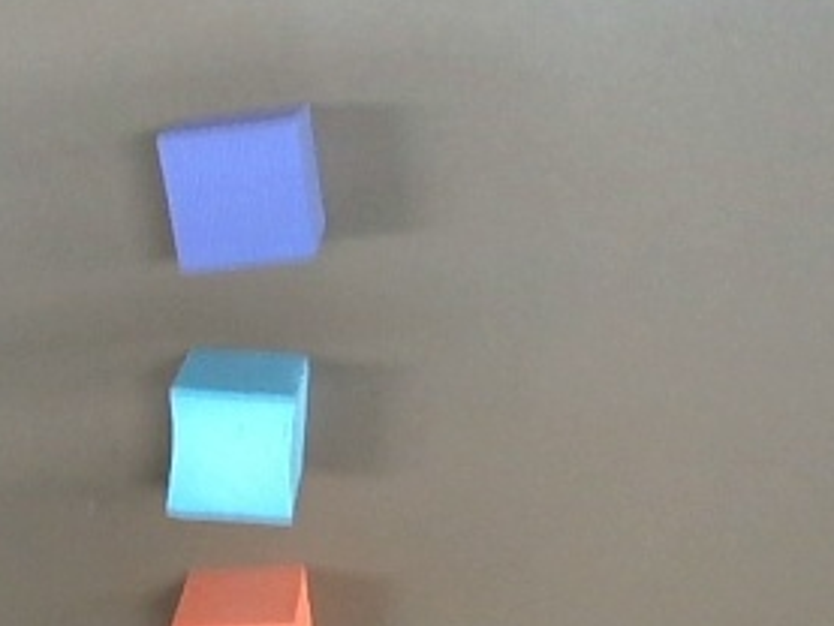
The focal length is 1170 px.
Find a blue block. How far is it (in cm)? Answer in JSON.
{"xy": [239, 401], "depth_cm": 52.9}
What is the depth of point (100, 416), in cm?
59.5
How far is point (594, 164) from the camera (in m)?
0.549
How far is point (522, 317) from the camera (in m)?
0.572
